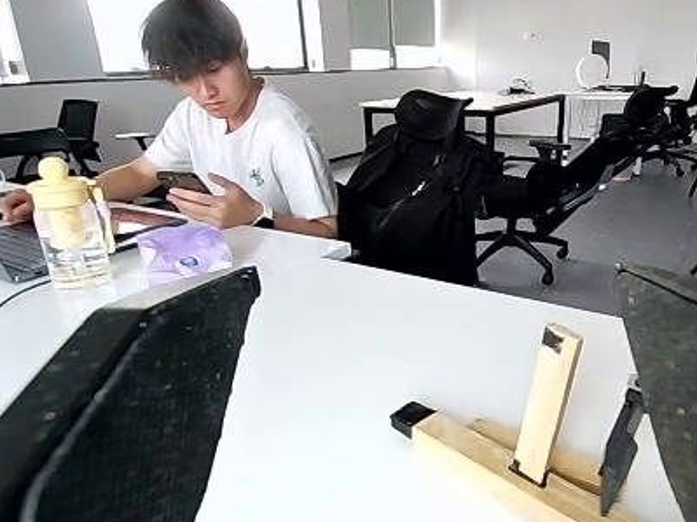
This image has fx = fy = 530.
lens-to-spot at column 308, row 250 distance: 89.8 centimeters
the spot at column 580, row 463 range from camera: 40.0 centimeters
point-to-point distance the spot at column 580, row 463–the spot at column 687, row 418: 38.5 centimeters
nearer item, the spot at column 72, row 280 vs the spot at column 285, row 519: The spot at column 285, row 519
the spot at column 601, row 517 camera depth: 34.5 centimeters
the spot at column 566, row 477 depth estimate: 38.6 centimeters
